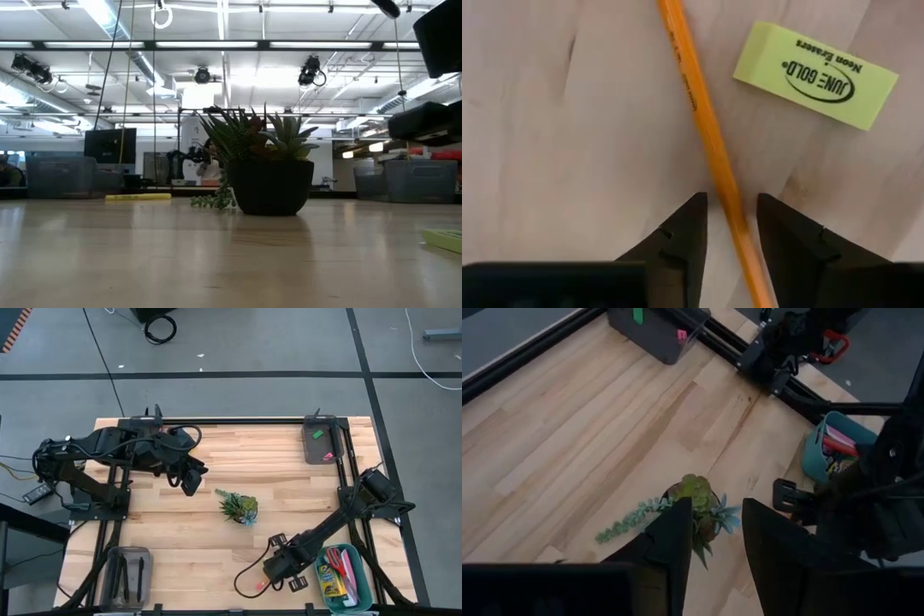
Could you work out the full three-part move from my fingertips to the orange pencil at x=694, y=102 in m? Format: JSON Use signs: + is right and down and forward.
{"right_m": -0.015, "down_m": -0.041, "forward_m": -0.009}

Could you work out the full three-part move from my fingertips to the yellow eraser at x=816, y=76 in m? Format: JSON Use signs: + is right and down and forward.
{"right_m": 0.020, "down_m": -0.049, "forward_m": -0.013}

